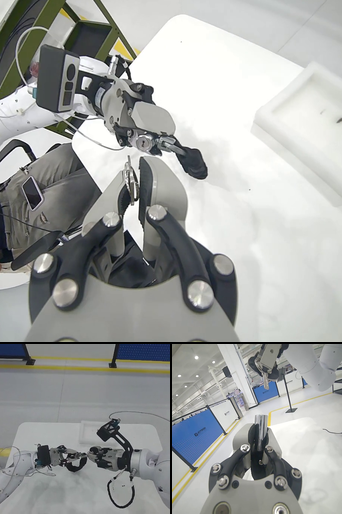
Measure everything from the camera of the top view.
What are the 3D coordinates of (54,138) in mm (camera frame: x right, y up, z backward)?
(-1117, 312, -1526)

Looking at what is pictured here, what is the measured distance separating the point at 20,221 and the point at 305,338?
947 mm

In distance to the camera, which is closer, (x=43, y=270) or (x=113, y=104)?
(x=43, y=270)

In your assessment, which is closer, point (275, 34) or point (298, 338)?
point (298, 338)

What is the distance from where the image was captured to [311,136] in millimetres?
412

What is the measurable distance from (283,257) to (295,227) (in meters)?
0.067

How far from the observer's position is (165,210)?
8.7 cm

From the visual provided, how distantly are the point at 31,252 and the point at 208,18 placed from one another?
1.744m

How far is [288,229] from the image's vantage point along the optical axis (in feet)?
1.331

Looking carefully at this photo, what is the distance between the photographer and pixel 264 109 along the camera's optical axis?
0.418 metres

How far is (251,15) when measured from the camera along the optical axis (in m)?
1.184

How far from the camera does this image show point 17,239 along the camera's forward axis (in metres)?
0.640

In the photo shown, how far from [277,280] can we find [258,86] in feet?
1.454

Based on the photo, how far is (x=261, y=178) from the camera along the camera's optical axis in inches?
17.26

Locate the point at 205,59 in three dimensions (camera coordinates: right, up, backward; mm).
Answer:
(98, 320, -523)

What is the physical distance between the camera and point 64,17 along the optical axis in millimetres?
1798

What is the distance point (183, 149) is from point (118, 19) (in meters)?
1.969

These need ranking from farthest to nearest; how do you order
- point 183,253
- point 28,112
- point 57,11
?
point 57,11 → point 28,112 → point 183,253

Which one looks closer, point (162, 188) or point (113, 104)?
point (162, 188)

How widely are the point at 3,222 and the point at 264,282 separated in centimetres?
90.8

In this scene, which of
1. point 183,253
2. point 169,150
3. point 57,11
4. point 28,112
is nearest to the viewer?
point 183,253

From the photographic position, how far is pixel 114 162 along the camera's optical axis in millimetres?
554

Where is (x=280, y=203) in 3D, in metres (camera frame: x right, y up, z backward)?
(0.235, -0.070, -0.419)
